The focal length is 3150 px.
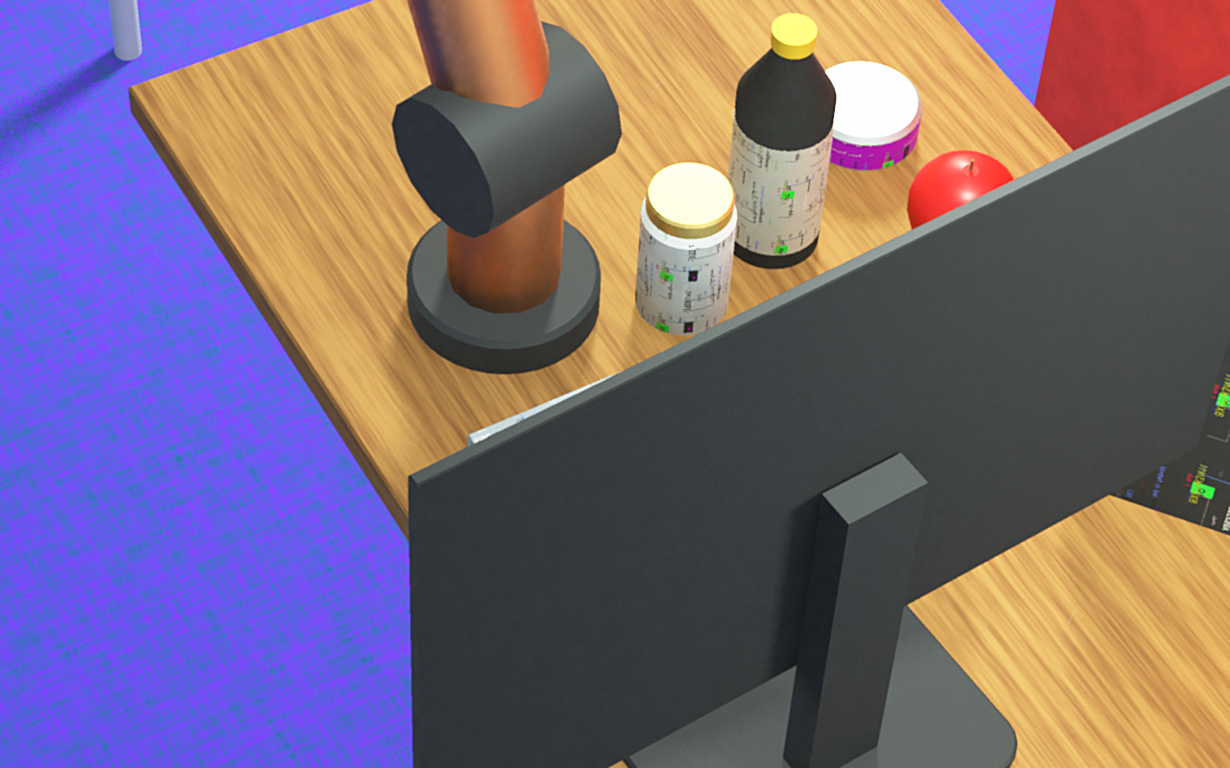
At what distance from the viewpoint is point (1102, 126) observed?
9.441ft

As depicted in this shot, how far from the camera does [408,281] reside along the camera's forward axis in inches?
85.20

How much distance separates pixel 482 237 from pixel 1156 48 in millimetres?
887

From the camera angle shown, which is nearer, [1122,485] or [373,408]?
[1122,485]

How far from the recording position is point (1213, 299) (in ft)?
6.13

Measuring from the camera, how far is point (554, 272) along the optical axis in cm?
214.5

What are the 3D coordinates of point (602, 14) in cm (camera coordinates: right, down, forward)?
(-0.9, -28.0, 238.5)

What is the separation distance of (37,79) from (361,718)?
854mm

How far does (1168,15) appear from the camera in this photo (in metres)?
2.71

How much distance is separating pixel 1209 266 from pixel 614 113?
42.2 centimetres

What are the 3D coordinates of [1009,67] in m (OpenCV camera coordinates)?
(0.412, -0.331, 3.286)

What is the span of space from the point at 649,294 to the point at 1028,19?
128.5cm

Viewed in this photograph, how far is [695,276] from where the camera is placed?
2.13 metres

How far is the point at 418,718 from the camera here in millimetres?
1664

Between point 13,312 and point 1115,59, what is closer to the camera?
point 1115,59

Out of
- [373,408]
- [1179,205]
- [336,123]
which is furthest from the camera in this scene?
[336,123]

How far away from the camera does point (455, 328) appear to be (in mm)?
2135
